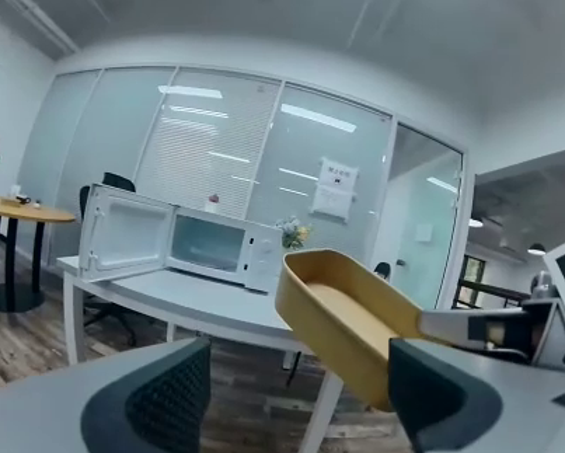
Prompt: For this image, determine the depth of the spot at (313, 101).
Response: 1.80 metres

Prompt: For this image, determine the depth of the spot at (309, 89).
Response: 1.79 metres

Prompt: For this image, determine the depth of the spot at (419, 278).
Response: 1.97 metres

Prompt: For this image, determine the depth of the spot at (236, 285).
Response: 0.81 metres

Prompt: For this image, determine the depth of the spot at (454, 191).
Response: 1.84 metres

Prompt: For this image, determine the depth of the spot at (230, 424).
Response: 0.81 metres

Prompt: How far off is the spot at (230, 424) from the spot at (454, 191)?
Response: 2.73 metres

